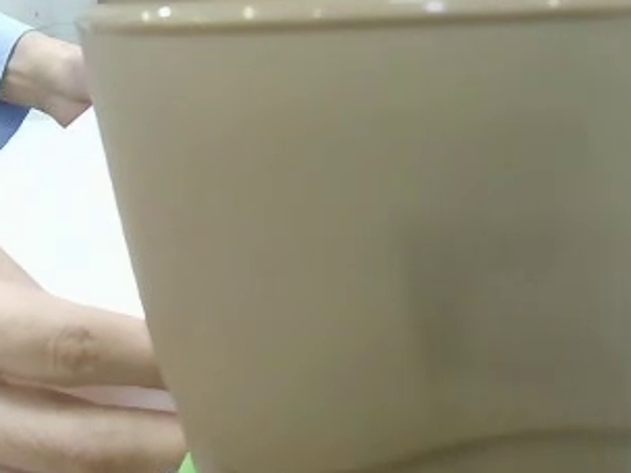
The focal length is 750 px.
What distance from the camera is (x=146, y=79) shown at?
6.8cm

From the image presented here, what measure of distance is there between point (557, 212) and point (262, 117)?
0.03 m

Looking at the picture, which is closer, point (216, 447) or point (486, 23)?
point (486, 23)

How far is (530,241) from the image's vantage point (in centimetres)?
6.6

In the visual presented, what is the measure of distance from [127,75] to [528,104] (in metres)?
0.04

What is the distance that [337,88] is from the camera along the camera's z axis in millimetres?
61

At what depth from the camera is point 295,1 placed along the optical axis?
6.0 cm

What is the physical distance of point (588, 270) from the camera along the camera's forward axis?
2.69 inches

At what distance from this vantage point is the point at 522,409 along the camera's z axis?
7.5 centimetres

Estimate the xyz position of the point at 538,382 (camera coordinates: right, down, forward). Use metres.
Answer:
(0.023, 0.015, 0.074)

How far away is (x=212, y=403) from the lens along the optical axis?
0.08 meters

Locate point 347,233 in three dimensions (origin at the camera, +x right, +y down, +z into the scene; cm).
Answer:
(0.3, 0.0, 6.7)

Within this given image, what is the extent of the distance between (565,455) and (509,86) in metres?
0.04

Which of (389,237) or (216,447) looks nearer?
(389,237)

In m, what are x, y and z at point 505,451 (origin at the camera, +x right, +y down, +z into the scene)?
(0.020, 0.023, 0.078)

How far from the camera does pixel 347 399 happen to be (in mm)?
75

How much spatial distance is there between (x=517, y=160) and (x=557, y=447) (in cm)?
3.5

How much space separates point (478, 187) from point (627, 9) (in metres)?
0.02

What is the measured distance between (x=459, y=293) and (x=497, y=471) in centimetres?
2.4

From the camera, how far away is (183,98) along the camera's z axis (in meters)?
0.07

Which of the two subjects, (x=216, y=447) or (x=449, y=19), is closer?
(x=449, y=19)
